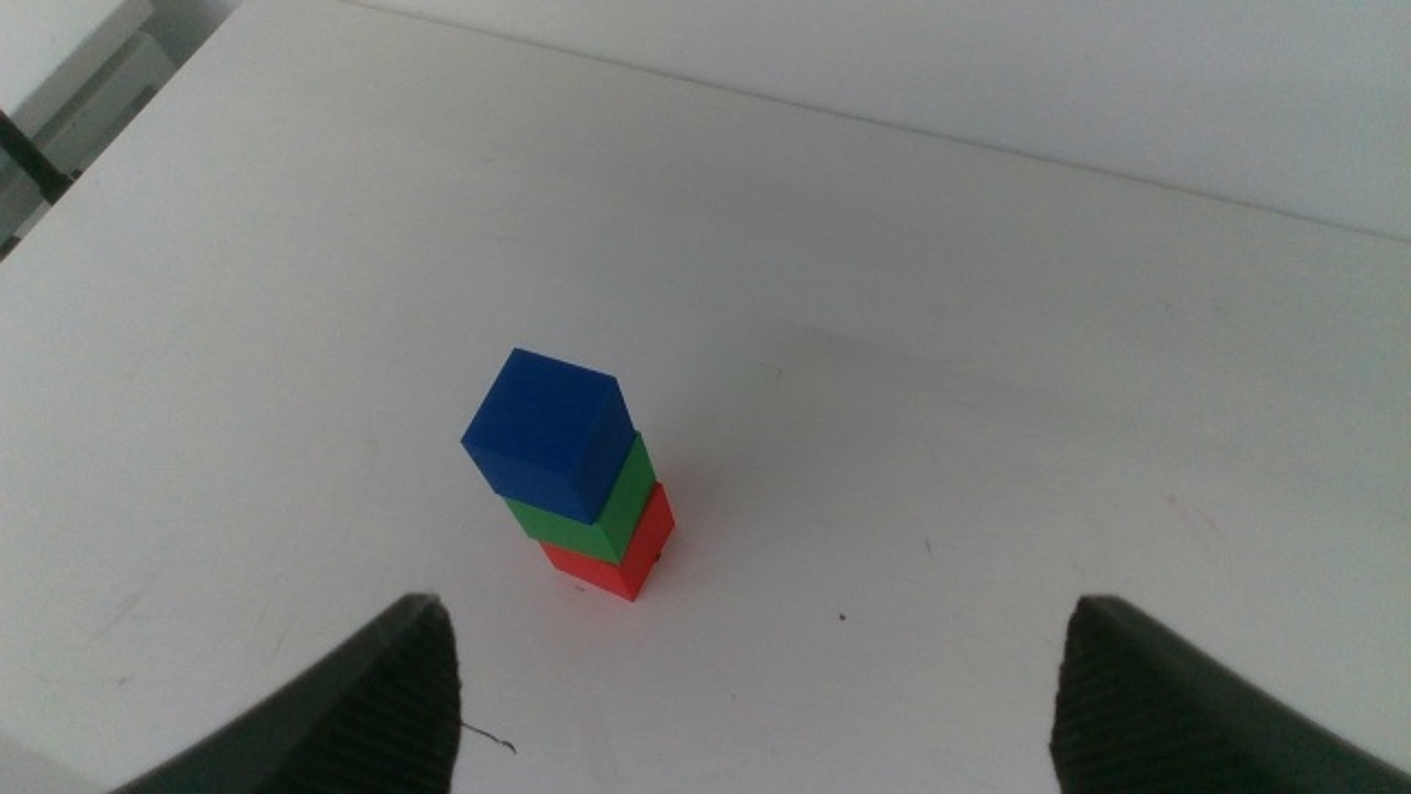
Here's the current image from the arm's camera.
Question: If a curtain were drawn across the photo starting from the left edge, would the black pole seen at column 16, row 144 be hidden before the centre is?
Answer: yes

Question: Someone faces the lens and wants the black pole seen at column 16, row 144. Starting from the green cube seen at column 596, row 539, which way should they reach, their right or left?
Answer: right

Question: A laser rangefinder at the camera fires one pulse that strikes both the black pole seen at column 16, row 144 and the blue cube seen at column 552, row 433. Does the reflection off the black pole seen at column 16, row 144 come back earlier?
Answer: no

